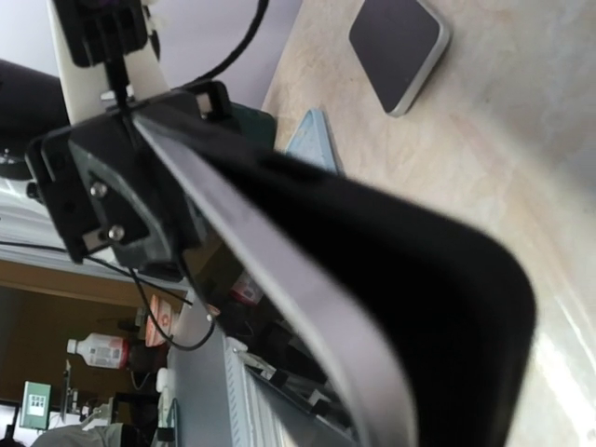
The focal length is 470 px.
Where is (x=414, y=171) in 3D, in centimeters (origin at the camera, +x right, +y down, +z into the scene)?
(7.5, -3.2, 28.9)

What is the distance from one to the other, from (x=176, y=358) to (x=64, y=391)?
2.96 m

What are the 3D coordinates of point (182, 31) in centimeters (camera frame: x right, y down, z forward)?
(-15.5, -26.8, 62.4)

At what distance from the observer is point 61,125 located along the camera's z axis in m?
0.26

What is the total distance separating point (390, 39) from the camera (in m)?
0.33

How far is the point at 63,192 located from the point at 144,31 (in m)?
0.08

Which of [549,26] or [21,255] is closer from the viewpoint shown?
[549,26]

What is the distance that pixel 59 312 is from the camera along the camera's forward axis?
18.328 ft

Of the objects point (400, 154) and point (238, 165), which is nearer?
point (238, 165)

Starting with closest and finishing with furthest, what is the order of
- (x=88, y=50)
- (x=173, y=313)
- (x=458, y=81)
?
1. (x=88, y=50)
2. (x=458, y=81)
3. (x=173, y=313)

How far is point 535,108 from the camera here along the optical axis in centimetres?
20.3

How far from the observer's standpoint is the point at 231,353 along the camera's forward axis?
57.5 cm

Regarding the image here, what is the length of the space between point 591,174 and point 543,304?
5.6 centimetres

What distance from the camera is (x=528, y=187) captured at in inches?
7.91

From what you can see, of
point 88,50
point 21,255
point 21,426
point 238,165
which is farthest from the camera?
point 21,426

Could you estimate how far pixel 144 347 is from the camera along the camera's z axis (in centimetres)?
104.7

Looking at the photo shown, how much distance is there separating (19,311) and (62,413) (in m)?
2.72

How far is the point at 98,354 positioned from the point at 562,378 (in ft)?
3.36

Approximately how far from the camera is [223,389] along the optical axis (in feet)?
1.90

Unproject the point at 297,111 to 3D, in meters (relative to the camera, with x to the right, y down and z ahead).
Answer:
(0.005, -0.127, 0.529)

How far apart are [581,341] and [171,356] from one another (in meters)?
0.96

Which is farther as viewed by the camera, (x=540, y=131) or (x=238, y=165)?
(x=540, y=131)

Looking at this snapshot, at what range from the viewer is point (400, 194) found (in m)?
0.30
